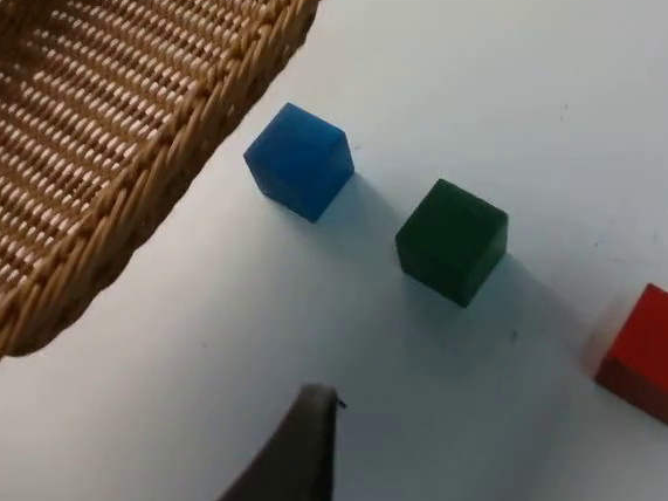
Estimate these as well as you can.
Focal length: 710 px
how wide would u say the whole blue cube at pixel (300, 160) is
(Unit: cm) 6.5 centimetres, roughly.
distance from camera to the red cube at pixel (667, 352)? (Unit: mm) Roughly 363 millimetres from the viewpoint.
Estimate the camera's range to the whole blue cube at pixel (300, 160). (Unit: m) Depth: 0.443 metres.
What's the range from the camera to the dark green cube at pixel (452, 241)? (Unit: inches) 15.9 inches, roughly.
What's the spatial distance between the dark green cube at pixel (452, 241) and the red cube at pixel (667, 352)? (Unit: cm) It's about 12.4 centimetres.
